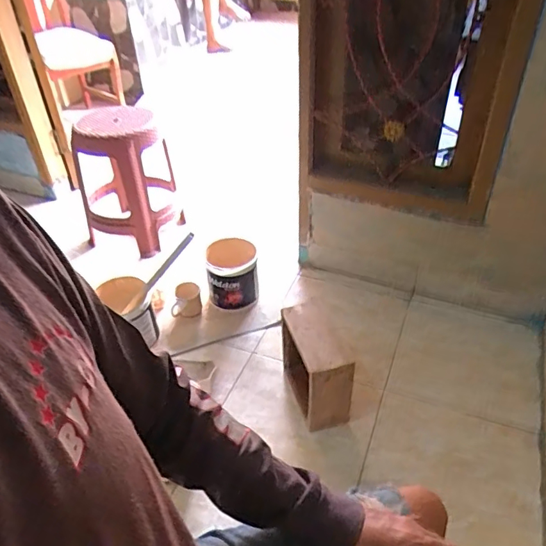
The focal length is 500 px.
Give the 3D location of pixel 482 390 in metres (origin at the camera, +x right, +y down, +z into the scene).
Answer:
(0.544, 0.305, 1.285)

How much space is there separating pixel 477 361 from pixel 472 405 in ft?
0.436

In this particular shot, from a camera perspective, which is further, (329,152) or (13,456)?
(329,152)

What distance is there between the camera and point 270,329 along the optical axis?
148.9 cm

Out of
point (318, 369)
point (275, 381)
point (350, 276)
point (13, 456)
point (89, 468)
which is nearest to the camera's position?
point (13, 456)

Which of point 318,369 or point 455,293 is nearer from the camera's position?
point 318,369

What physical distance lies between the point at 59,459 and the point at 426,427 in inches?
44.25

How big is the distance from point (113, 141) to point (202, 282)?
0.544 metres

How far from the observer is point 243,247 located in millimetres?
1566

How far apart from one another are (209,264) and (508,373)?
2.930ft

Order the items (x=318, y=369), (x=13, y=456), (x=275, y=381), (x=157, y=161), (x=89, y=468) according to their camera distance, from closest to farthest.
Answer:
1. (x=13, y=456)
2. (x=89, y=468)
3. (x=318, y=369)
4. (x=275, y=381)
5. (x=157, y=161)

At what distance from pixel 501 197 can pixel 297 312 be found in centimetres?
61.6

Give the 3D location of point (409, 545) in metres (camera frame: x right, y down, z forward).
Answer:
(0.135, 0.269, 0.490)

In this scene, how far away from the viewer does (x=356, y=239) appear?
159.6 centimetres

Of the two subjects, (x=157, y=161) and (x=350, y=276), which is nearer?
(x=350, y=276)

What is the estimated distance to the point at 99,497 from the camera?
25.6cm

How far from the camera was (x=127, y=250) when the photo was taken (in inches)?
73.00

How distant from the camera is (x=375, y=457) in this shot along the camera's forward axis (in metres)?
1.234

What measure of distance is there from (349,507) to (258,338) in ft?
3.273

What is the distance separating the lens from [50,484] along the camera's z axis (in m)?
0.227

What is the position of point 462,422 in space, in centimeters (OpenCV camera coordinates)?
(46.5, 36.8, 121.8)

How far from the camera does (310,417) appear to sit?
128.9 cm

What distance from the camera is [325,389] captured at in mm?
1266
